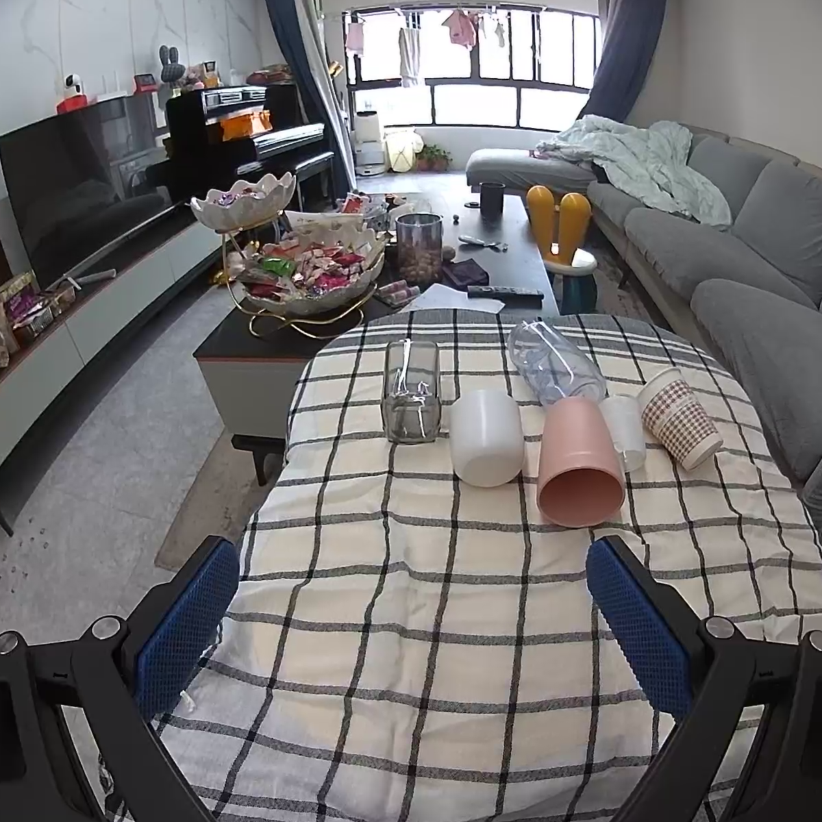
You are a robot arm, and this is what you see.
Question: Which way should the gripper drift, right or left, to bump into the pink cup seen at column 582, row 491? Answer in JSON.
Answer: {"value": "right"}

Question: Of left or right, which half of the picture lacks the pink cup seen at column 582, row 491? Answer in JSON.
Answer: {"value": "left"}

